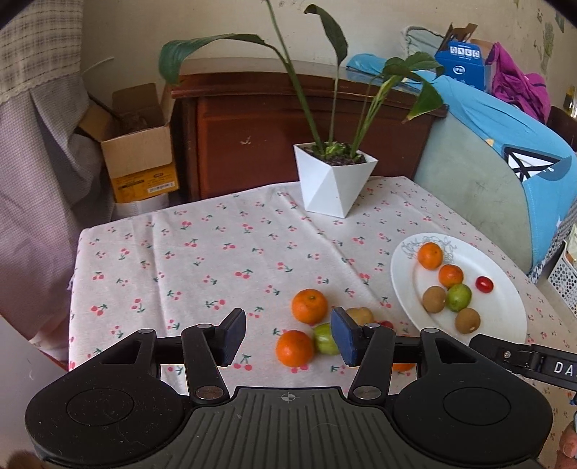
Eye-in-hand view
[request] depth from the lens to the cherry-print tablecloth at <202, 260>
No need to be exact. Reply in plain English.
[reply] The cherry-print tablecloth at <202, 260> is at a depth of 278 mm.
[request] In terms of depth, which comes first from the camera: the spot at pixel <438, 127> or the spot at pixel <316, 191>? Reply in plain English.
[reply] In this photo, of the spot at pixel <438, 127> and the spot at pixel <316, 191>, the one closer to the camera is the spot at pixel <316, 191>.
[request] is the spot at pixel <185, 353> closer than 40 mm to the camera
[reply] nope
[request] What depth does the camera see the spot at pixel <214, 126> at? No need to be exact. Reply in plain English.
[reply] Seen from the camera, the spot at pixel <214, 126> lies at a depth of 307 mm.
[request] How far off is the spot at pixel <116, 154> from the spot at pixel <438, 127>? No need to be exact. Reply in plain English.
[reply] Measured point to point, the spot at pixel <438, 127> and the spot at pixel <116, 154> are 615 mm apart.
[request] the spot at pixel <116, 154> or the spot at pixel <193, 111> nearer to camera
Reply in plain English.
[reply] Measured from the camera, the closer of the spot at pixel <116, 154> and the spot at pixel <193, 111> is the spot at pixel <193, 111>.
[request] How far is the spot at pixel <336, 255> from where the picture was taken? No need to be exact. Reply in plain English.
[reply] The depth of the spot at pixel <336, 255> is 305 mm.
